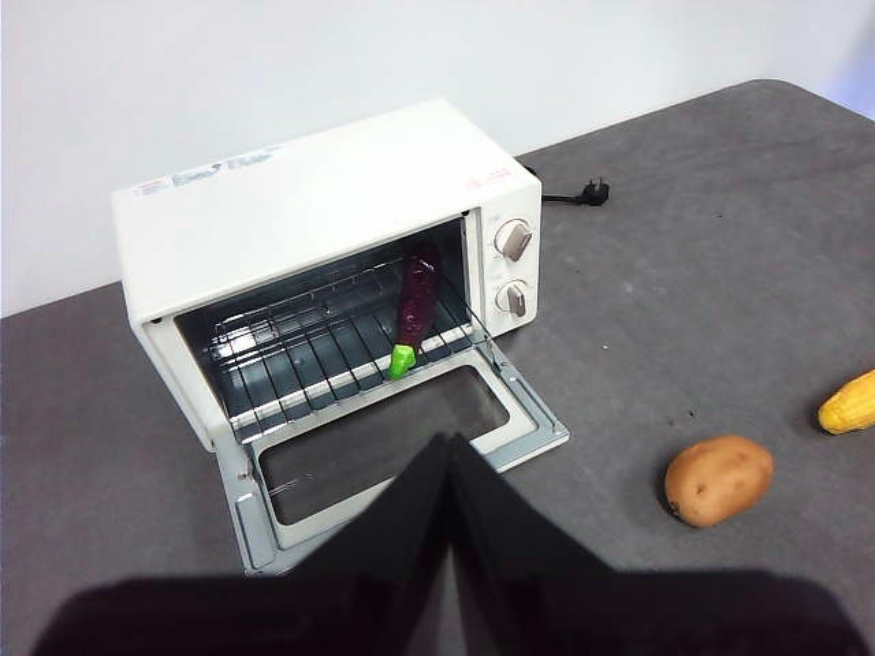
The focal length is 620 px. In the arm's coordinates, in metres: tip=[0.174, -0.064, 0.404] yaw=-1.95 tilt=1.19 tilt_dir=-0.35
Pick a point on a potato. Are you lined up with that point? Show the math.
Potato: pixel (718, 477)
Spot straight below the gripper: below the picture
Gap right in the picture ≈ 0.188 m
Gap up in the picture ≈ 0.217 m
Picture right, in the arm's axes = (cos(yaw), sin(yaw)) = (cos(-1.95), sin(-1.95)) = (-0.370, -0.929)
Picture up, in the arm's axes = (-sin(yaw), cos(yaw)) = (0.929, -0.370)
Move = gap right · picture right + gap up · picture up = 0.188 · (-0.370, -0.929) + 0.217 · (0.929, -0.370) = (0.132, -0.255) m
New position = tip + move = (0.174, -0.064) + (0.132, -0.255) = (0.306, -0.319) m
Distance to move = √(0.132² + (-0.255)²) = 0.287 m
Lined up (within 0.02 m)? 0.287 ≥ 0.02, so no
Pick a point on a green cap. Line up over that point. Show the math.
Green cap: pixel (402, 354)
Spot straight below the gripper: below the picture
Gap right in the picture ≈ -0.066 m
Gap up in the picture ≈ 0.325 m
Picture right, in the arm's axes = (cos(yaw), sin(yaw)) = (cos(-1.95), sin(-1.95)) = (-0.370, -0.929)
Picture up, in the arm's axes = (-sin(yaw), cos(yaw)) = (0.929, -0.370)
Move = gap right · picture right + gap up · picture up = -0.066 · (-0.370, -0.929) + 0.325 · (0.929, -0.370) = (0.326, -0.059) m
New position = tip + move = (0.174, -0.064) + (0.326, -0.059) = (0.500, -0.123) m
Distance to move = √(0.326² + (-0.059)²) = 0.331 m
Lined up to begin with (within 0.02 m)? 0.331 ≥ 0.02, so no
